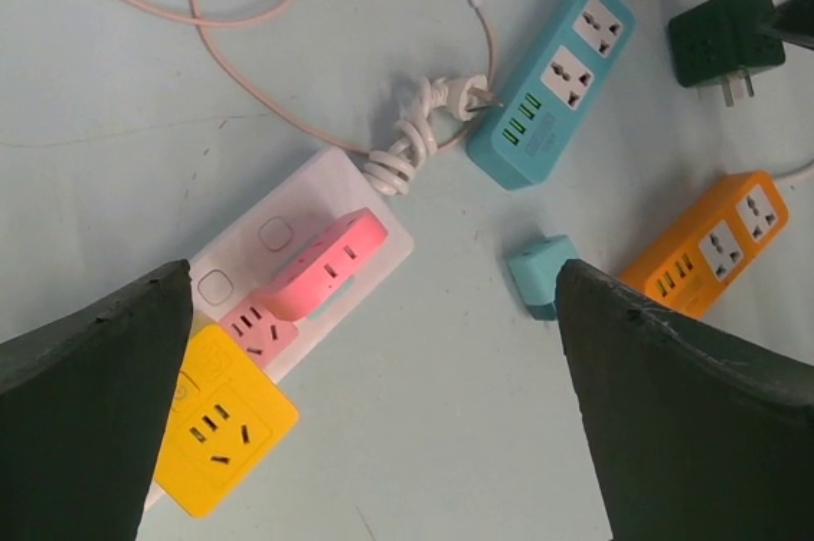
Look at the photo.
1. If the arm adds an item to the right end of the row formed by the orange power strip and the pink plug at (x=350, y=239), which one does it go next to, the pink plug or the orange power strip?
the orange power strip
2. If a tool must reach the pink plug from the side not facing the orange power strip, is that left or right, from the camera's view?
left
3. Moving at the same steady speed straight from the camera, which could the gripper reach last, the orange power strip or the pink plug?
the orange power strip
